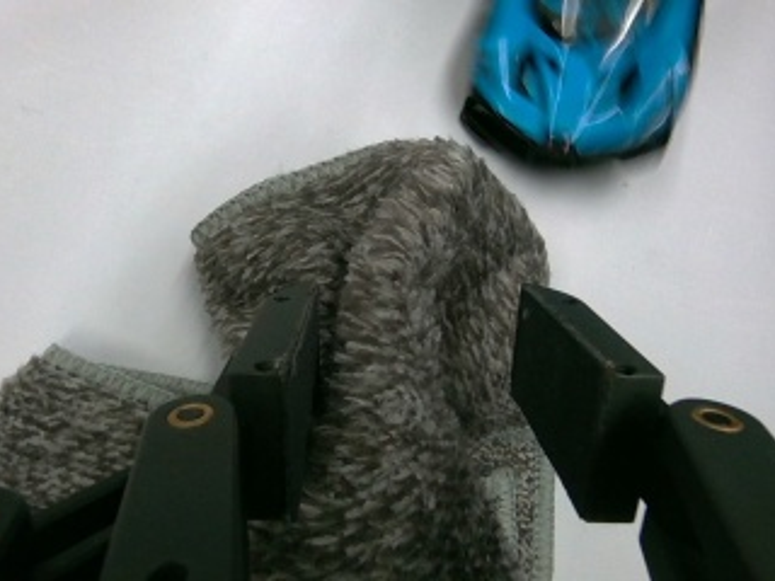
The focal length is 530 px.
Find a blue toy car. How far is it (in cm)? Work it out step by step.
Position in the image: (584, 64)
Endpoints: (475, 81), (689, 81)
Span in pixels = 689 − 475 = 214 px
True span ≈ 6.7 cm
Depth = focal length × true span ÷ span in pixels = 530 × 6.7 ÷ 214 = 16.6 cm
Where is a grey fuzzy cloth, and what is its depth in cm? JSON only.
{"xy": [393, 223], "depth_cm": 9.1}
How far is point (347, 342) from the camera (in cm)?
7.9
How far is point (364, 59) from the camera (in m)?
0.189
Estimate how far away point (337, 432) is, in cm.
7.2
